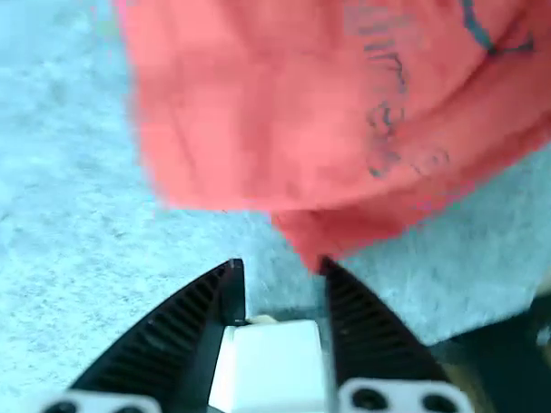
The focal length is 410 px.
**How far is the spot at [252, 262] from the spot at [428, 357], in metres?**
around 0.127 meters

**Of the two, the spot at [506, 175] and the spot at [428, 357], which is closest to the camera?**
the spot at [428, 357]

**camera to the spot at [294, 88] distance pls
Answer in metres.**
around 0.153 meters

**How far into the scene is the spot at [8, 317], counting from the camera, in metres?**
around 0.223 meters

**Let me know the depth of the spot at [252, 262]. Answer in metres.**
around 0.208 meters

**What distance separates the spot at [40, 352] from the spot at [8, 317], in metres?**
around 0.030 meters

